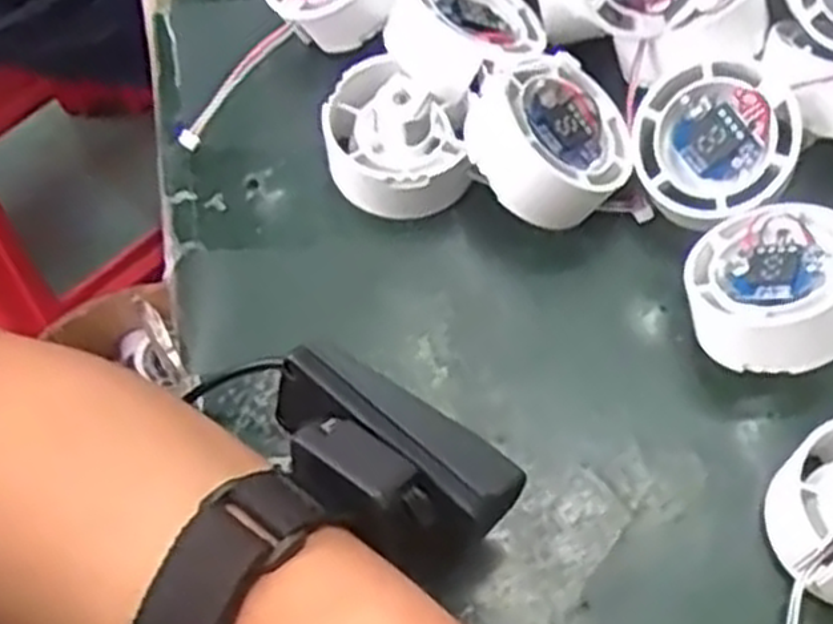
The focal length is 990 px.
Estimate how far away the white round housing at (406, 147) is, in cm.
35.5
